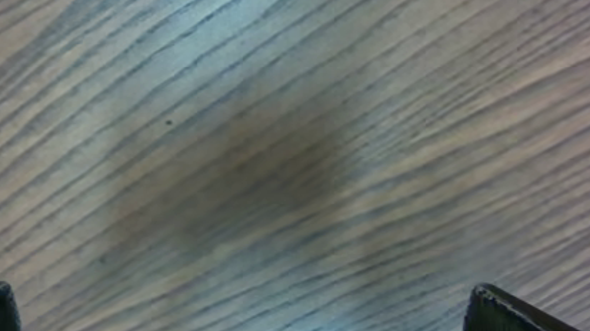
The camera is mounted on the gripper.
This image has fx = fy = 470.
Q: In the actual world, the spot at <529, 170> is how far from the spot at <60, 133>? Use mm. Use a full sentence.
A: The direct distance between the spot at <529, 170> and the spot at <60, 133> works out to 196mm.
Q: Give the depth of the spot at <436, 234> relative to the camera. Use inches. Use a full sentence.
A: In camera coordinates, the spot at <436, 234> has a depth of 8.1in.
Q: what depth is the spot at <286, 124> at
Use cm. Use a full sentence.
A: From the viewpoint of this photo, the spot at <286, 124> is 19.2cm away.
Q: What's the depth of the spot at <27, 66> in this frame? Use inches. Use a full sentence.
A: The spot at <27, 66> sits 6.9in from the camera.
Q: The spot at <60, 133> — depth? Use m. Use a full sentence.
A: Seen from the camera, the spot at <60, 133> lies at a depth of 0.182m.
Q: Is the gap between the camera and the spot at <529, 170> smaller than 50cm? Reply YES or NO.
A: YES
